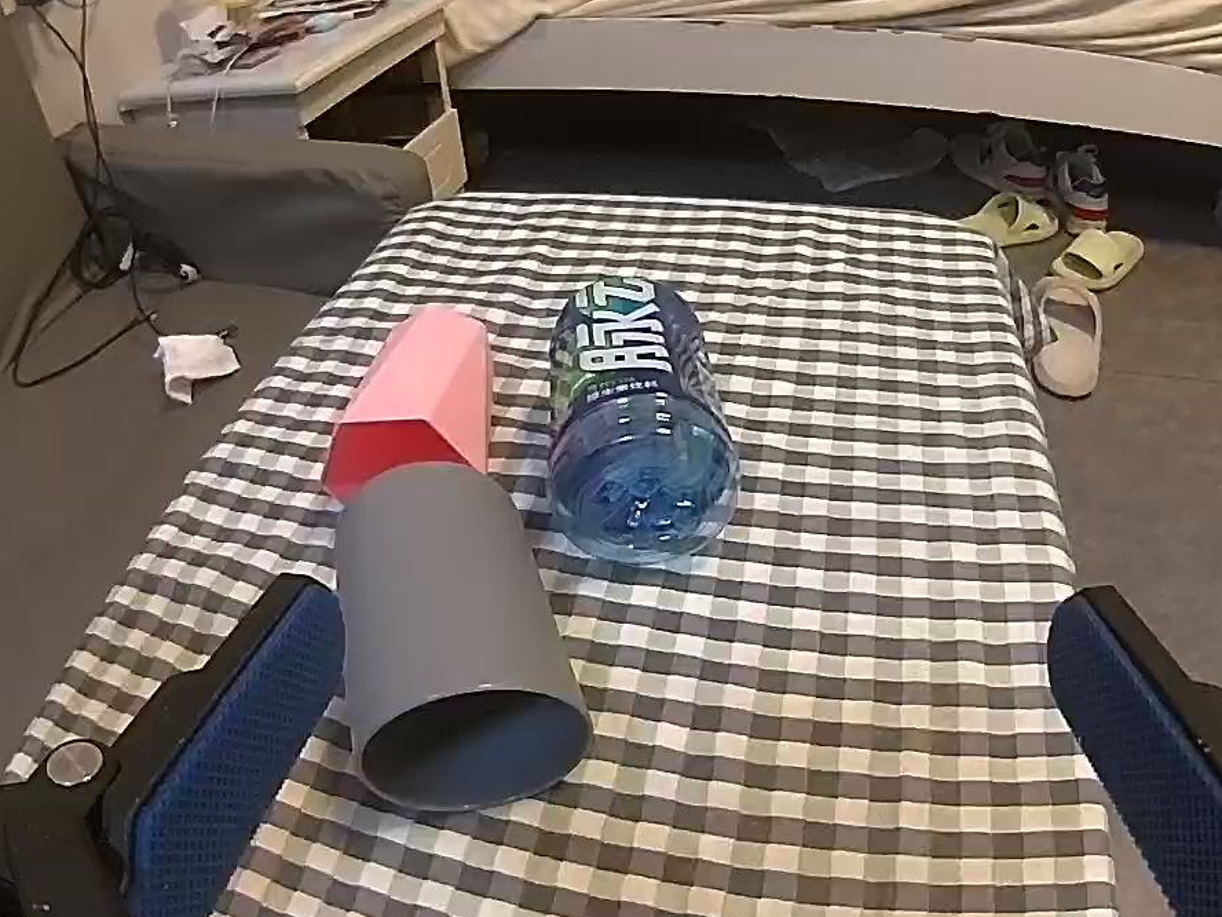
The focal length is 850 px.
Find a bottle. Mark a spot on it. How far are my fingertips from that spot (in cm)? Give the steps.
Where the fingertips would meet: pixel (706, 573), depth: about 12.9 cm
Bottle: pixel (643, 461), depth: about 29.8 cm
Forward = object depth - fingertip depth = 29.8 - 12.9 = 16.9 cm
Right of the fingertips: about -2.1 cm
Down from the fingertips: about 0.7 cm
Total distance = sqrt(forward^2 + right^2 + down^2) = sqrt(16.9^2 + (-2.1)^2 + 0.7^2) = 17.0 cm
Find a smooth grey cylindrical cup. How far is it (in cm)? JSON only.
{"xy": [490, 741], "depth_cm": 24.8}
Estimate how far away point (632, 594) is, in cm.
31.1
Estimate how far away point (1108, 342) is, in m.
1.271
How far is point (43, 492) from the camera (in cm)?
61.0
